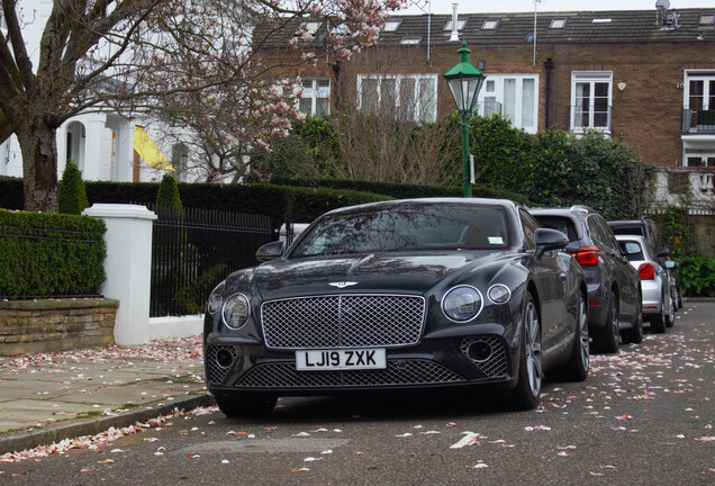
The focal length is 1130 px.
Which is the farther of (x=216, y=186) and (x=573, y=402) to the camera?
(x=216, y=186)

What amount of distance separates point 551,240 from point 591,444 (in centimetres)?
269

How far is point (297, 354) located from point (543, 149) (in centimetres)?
3155

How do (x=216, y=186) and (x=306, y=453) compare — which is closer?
(x=306, y=453)

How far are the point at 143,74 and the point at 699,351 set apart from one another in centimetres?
814

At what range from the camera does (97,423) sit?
7281 millimetres

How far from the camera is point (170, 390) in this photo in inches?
357

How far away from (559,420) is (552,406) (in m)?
0.74

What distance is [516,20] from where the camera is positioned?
45.0 m

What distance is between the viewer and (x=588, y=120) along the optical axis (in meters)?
43.4

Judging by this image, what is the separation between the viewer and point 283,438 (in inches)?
267

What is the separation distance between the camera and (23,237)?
12.0 metres

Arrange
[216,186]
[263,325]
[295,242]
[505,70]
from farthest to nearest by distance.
[505,70] > [216,186] > [295,242] > [263,325]

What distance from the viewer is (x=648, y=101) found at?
4272cm

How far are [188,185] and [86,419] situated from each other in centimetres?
1269

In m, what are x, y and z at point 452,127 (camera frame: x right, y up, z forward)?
(2.82, 3.42, 33.44)

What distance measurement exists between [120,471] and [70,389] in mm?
3435

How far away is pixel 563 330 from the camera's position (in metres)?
9.18

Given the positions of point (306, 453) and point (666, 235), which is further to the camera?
point (666, 235)

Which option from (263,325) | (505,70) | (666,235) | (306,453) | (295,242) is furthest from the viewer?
(505,70)

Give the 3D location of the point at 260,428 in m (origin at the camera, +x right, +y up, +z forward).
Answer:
(-0.63, -1.21, 7.36)

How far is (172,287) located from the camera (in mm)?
15039

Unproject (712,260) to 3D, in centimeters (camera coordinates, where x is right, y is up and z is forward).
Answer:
(995, -49, 3166)
